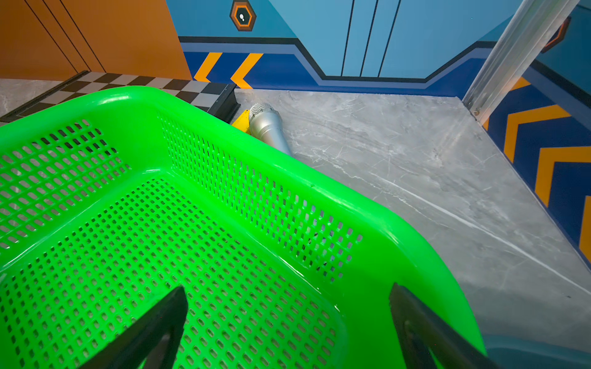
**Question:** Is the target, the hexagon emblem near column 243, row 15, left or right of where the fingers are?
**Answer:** left

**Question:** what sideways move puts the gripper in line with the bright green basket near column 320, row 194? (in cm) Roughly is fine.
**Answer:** right by 2cm

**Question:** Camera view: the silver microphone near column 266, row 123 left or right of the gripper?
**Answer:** left

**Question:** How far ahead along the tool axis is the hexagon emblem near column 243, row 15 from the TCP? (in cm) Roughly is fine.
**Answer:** approx. 39cm

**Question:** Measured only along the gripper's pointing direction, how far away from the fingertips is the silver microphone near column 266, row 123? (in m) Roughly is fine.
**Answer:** approx. 0.23m

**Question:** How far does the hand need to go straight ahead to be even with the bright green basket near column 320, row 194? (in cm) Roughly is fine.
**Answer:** approx. 7cm

